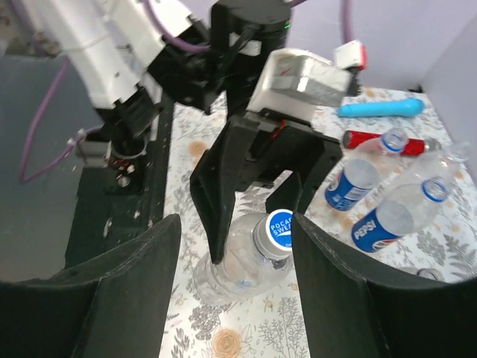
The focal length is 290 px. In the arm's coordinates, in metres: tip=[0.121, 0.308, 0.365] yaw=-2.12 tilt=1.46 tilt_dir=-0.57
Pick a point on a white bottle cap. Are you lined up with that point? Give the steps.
White bottle cap: pixel (272, 234)
Going straight down, the gripper lands at: (197, 322)
Gap right in the picture ≈ 0.029 m
Gap up in the picture ≈ 0.010 m
Picture right, in the arm's axes = (cos(yaw), sin(yaw)) = (cos(-2.12), sin(-2.12)) = (-0.522, -0.853)
Picture up, in the arm's axes = (-sin(yaw), cos(yaw)) = (0.853, -0.522)
Move = gap right × picture right + gap up × picture up = 0.029 × (-0.522, -0.853) + 0.010 × (0.853, -0.522) = (-0.007, -0.030) m
Target = tip + move = (0.121, 0.308) + (-0.007, -0.030) = (0.114, 0.278) m
Distance to move = √((-0.007)² + (-0.030)²) = 0.031 m
Lined up (within 0.02 m)? 0.031 ≥ 0.02, so no
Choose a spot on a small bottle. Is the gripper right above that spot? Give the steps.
Small bottle: pixel (373, 160)
Going straight down, the gripper lands at: (197, 322)
Gap right in the picture ≈ 0.215 m
Gap up in the picture ≈ 0.183 m
Picture right, in the arm's axes = (cos(yaw), sin(yaw)) = (cos(-2.12), sin(-2.12)) = (-0.522, -0.853)
Picture up, in the arm's axes = (-sin(yaw), cos(yaw)) = (0.853, -0.522)
Move = gap right × picture right + gap up × picture up = 0.215 × (-0.522, -0.853) + 0.183 × (0.853, -0.522) = (0.044, -0.279) m
Target = tip + move = (0.121, 0.308) + (0.044, -0.279) = (0.165, 0.029) m
Distance to move = √(0.044² + (-0.279)²) = 0.282 m
Lined up (within 0.02 m)? 0.282 ≥ 0.02, so no
